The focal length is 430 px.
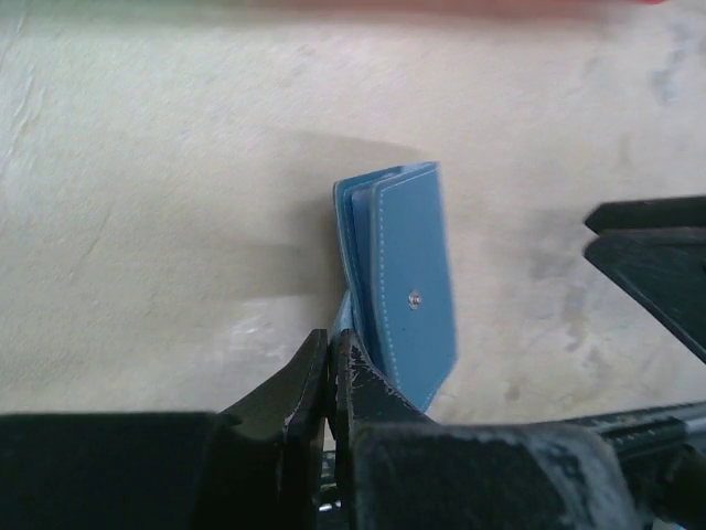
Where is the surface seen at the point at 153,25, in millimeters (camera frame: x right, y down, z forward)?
(-74, -87, 152)

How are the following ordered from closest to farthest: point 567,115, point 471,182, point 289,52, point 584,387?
point 289,52 < point 471,182 < point 567,115 < point 584,387

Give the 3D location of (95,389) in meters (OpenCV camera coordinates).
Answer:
(-0.101, 0.046, 0.162)

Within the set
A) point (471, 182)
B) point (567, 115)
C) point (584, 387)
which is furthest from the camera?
point (584, 387)

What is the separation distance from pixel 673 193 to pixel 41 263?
40.4cm

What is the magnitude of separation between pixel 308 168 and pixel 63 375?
4.91 inches

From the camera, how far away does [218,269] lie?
0.582 feet

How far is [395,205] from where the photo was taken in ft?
0.533

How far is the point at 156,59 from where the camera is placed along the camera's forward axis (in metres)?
0.154

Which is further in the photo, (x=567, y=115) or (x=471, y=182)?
(x=567, y=115)

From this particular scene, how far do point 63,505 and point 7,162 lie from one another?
15.5cm

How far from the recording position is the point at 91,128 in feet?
0.487

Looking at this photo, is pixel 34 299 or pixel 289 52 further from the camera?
pixel 289 52

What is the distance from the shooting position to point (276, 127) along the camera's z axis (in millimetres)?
179

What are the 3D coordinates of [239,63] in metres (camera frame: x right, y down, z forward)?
(-0.047, -0.081, 0.168)

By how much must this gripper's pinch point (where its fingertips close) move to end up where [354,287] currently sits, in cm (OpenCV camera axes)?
(0.7, -1.8, 1.0)

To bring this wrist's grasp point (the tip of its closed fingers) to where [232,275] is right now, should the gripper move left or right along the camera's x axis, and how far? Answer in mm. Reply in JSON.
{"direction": "left", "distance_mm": 45}

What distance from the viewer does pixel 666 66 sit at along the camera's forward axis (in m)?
0.301

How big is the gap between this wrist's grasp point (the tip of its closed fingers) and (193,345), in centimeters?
6.7

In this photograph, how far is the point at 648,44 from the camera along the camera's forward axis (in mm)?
287

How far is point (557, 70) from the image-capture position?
9.88 inches

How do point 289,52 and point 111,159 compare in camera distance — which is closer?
point 111,159

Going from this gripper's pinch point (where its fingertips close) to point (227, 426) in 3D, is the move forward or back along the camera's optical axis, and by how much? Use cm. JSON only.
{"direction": "back", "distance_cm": 11.0}

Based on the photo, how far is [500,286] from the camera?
256 millimetres

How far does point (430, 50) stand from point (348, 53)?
1.82 inches

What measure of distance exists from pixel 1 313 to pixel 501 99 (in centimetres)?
24.5

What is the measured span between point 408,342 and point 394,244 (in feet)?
0.138
